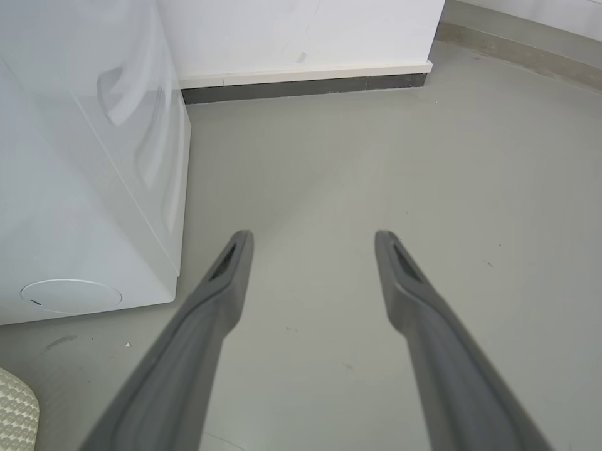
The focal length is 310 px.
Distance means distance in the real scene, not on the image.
- Give an estimate of the distance between the spot at pixel (518,154) and the spot at pixel (243,214). Reply in plain English.
- Roughly 68.6 centimetres in a straight line.
- How far off is the spot at pixel (518,154) from whoever took this picture? Reply in plain English.
- I'd say 74.8 centimetres.
- Checking: how far is the spot at pixel (311,82) from the spot at pixel (89,228)? Reply in plain English.
- I'd say 71.7 centimetres.
- From where the camera stands, is the spot at pixel (12,196) or the spot at pixel (116,169) closer? Reply in plain English.
- The spot at pixel (12,196) is closer to the camera.
- how much further is the spot at pixel (243,214) than the spot at pixel (41,21) from the cam
Reply in plain English.
- by 39.6 centimetres
- The spot at pixel (89,228) closer than 14 centimetres to the lens? (yes/no)
- no
- How far do you reckon the spot at pixel (12,196) is from the spot at pixel (116,169)? Reply in plain English.
- Just about 9.2 centimetres.
- How far does the camera sit from the spot at pixel (311,82)? Reply in plain English.
- 85.4 centimetres, roughly.
